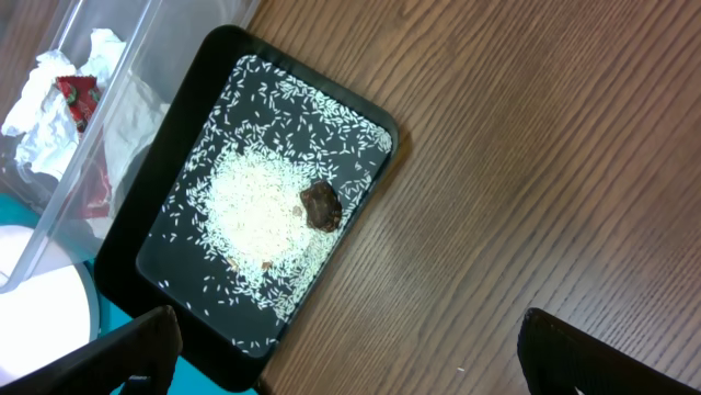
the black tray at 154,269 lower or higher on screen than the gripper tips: Higher.
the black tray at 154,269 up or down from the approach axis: Down.
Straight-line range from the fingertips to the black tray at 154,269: 331mm.
